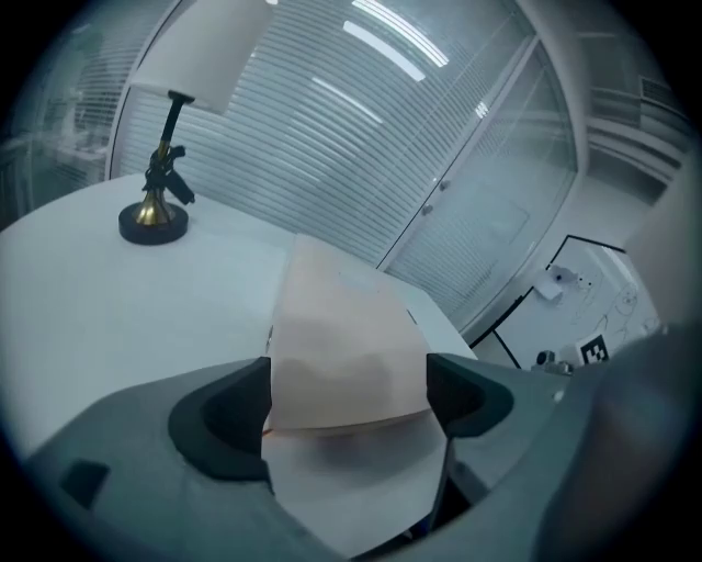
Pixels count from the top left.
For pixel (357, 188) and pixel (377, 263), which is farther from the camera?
pixel (377, 263)

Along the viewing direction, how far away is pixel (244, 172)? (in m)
around 0.364 m

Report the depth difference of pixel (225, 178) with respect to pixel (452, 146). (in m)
around -0.067 m

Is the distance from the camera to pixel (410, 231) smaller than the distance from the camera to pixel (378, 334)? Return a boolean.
false

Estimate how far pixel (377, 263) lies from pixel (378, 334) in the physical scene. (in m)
around 0.447 m

